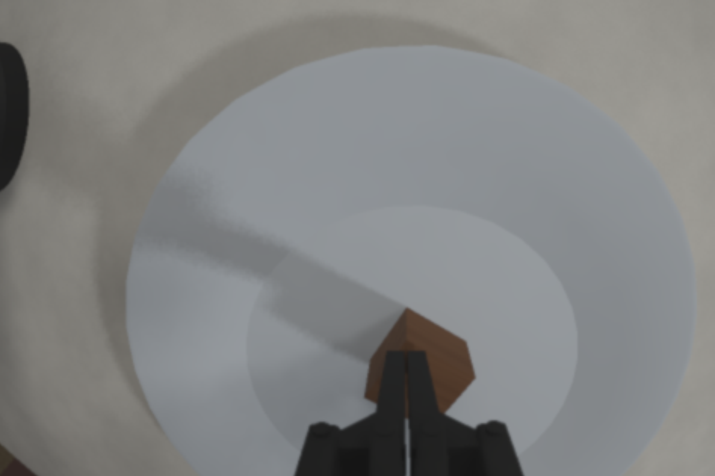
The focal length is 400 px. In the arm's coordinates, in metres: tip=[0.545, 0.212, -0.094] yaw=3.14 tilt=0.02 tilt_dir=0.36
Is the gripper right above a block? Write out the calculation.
Block: at (439, 352)
Going straight down, the gripper lands at: (406, 362)
Offset right in the picture ≈ 0.011 m
Offset up in the picture ≈ 0.002 m
Picture right, in the arm's axes = (cos(yaw), sin(yaw)) = (cos(3.14), sin(3.14)) = (-1.000, 0.002)
Picture up, in the arm's axes = (-sin(yaw), cos(yaw)) = (-0.002, -1.000)
Move = offset right × picture right + offset up × picture up = 0.011 × (-1.000, 0.002) + 0.002 × (-0.002, -1.000) = (-0.011, -0.002) m
New position = tip + move = (0.545, 0.212) + (-0.011, -0.002) = (0.534, 0.210) m
Distance to move = √((-0.011)² + (-0.002)²) = 0.011 m
Lined up (within 0.02 m)? 0.011 < 0.02, so yes
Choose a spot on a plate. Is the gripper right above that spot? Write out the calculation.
Plate: at (427, 230)
Going straight down, the gripper lands at: (406, 362)
Offset right in the picture ≈ 0.007 m
Offset up in the picture ≈ 0.040 m
Picture right, in the arm's axes = (cos(yaw), sin(yaw)) = (cos(3.14), sin(3.14)) = (-1.000, 0.002)
Picture up, in the arm's axes = (-sin(yaw), cos(yaw)) = (-0.002, -1.000)
Move = offset right × picture right + offset up × picture up = 0.007 × (-1.000, 0.002) + 0.040 × (-0.002, -1.000) = (-0.007, -0.040) m
New position = tip + move = (0.545, 0.212) + (-0.007, -0.040) = (0.538, 0.172) m
Distance to move = √((-0.007)² + (-0.040)²) = 0.041 m
Lined up (within 0.02 m)? 0.041 ≥ 0.02, so no
